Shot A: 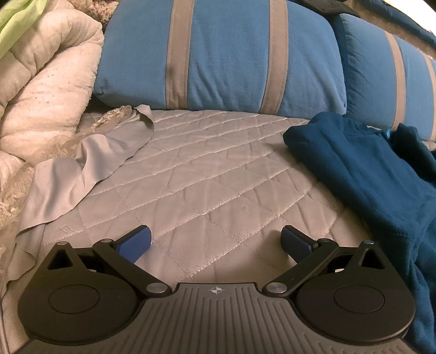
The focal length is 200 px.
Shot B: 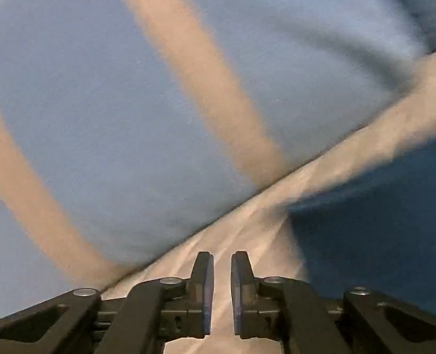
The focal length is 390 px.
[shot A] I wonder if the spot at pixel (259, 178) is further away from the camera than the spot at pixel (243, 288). yep
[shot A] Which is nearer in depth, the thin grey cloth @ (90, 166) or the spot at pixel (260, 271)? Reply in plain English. The nearer to the camera, of the thin grey cloth @ (90, 166) and the spot at pixel (260, 271), is the spot at pixel (260, 271).
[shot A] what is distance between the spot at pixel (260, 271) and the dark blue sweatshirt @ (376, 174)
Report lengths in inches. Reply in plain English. Between the spot at pixel (260, 271) and the dark blue sweatshirt @ (376, 174), the distance is 7 inches.
